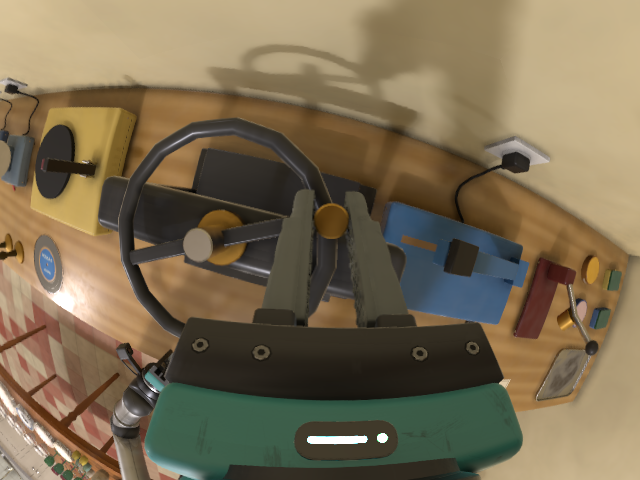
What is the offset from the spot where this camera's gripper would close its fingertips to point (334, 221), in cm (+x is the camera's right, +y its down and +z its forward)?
(0.1, 1.4, -3.3)

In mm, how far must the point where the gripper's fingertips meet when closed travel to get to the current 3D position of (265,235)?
50

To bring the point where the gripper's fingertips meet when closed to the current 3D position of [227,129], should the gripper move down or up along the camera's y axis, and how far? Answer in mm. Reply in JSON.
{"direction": "up", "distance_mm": 54}

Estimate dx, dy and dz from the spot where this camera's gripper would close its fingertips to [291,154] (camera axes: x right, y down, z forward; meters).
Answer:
(-0.025, -0.034, 0.005)

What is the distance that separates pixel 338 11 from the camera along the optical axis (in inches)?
6.92

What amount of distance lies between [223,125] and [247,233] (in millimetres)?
79

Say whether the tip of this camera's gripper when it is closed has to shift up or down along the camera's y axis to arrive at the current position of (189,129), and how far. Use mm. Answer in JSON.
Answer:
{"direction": "up", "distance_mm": 57}

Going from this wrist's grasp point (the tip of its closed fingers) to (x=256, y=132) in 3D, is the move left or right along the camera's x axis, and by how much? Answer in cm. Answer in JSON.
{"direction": "left", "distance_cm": 4.9}

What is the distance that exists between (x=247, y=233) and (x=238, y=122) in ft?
0.258

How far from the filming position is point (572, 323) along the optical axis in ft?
1.177

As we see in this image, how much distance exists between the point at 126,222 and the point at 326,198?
0.162 metres

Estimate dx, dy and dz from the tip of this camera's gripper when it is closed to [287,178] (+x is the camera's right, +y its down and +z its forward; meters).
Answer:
(-0.054, -0.067, 0.217)

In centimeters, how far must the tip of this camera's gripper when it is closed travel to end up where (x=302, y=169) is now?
3.0

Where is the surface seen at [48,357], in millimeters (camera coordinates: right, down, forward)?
(-2516, 1089, 1370)

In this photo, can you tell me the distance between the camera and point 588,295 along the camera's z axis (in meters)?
0.503

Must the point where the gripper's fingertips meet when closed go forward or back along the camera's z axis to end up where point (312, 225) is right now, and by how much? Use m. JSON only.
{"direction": "back", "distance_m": 0.036}

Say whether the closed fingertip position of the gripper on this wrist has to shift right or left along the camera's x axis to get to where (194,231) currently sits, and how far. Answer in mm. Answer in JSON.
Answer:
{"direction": "left", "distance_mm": 85}

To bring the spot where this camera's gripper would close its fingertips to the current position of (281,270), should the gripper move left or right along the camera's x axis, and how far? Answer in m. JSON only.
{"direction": "left", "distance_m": 0.020}

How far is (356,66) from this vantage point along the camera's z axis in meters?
0.269

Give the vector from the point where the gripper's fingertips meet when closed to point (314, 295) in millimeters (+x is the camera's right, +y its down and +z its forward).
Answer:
(-10, 62, 16)
